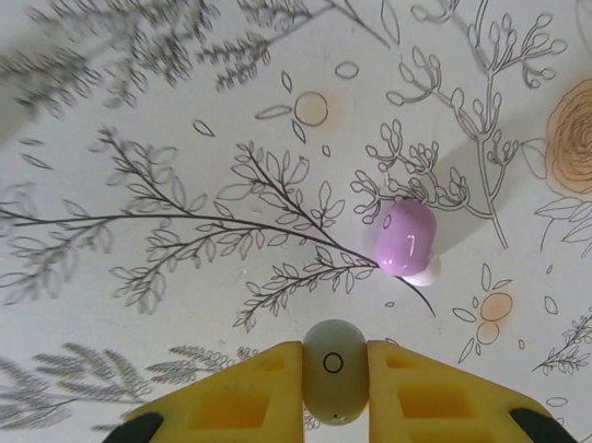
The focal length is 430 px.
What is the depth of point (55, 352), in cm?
10.7
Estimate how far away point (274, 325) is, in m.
0.123
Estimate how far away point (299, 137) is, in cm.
11.2
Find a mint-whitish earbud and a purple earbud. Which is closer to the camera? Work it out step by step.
Mint-whitish earbud: pixel (335, 372), depth ≈ 8.5 cm
Purple earbud: pixel (405, 239), depth ≈ 11.5 cm
Comparison: 8.5 < 11.5
Closer: mint-whitish earbud
